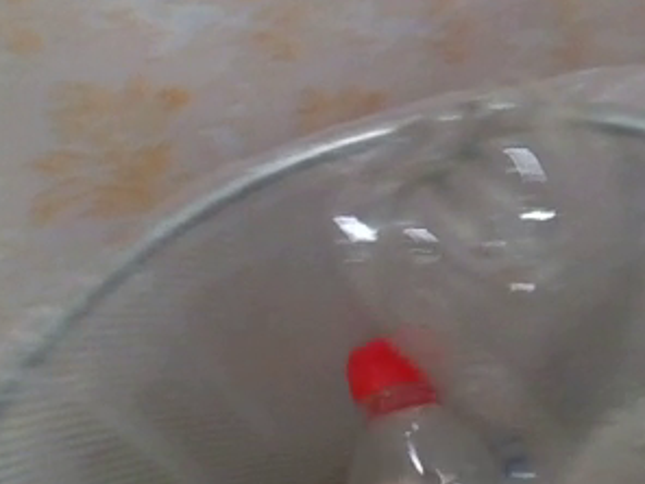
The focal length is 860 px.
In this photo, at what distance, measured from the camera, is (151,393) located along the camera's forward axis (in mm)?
261

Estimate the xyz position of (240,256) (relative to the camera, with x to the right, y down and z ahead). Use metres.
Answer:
(-0.024, 0.004, 0.256)

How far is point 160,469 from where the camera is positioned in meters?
0.272

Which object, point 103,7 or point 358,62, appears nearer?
point 103,7

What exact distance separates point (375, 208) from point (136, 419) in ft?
0.310

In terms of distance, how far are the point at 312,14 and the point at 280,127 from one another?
0.042 metres

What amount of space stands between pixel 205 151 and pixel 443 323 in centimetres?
9.9

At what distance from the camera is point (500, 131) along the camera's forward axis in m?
0.229

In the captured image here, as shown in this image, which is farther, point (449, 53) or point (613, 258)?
point (449, 53)

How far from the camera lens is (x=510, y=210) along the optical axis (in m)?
0.245

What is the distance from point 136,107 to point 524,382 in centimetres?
16.2

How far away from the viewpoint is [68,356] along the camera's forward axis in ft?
0.787

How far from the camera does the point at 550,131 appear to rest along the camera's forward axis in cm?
22.2

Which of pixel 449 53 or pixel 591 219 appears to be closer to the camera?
pixel 591 219

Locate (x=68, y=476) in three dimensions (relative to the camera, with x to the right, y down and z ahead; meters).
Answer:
(-0.070, 0.065, 0.243)

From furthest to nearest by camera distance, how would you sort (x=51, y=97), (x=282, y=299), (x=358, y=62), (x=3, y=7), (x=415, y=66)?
(x=415, y=66) → (x=358, y=62) → (x=282, y=299) → (x=51, y=97) → (x=3, y=7)

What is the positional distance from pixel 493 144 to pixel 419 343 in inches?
3.40

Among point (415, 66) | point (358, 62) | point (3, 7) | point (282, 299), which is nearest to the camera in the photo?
point (3, 7)

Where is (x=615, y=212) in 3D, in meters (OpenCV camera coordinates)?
(0.080, -0.008, 0.230)

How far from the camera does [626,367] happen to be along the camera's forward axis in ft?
0.920

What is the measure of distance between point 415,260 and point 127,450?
10.3 centimetres

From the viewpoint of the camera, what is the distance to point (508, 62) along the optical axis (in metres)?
0.386

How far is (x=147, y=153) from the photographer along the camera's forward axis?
0.912 ft
